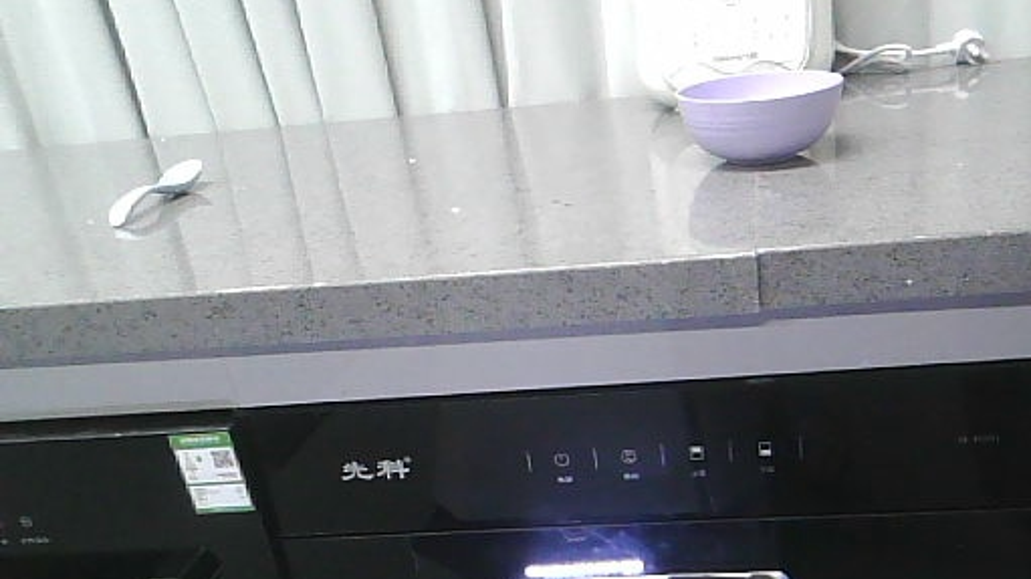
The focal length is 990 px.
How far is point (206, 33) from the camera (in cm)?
122.2
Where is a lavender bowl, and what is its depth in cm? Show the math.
Pixel: (751, 118)
Edges: (685, 123), (834, 113)
Apparent span = sqrt((834 - 685)^2 + (123 - 113)^2) = 149 px
Physical span: about 11.7 cm
Depth = focal length * physical span / apparent span = 990 * 11.7 / 149 = 77.7 cm
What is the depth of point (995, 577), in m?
0.70
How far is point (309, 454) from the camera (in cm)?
71.4
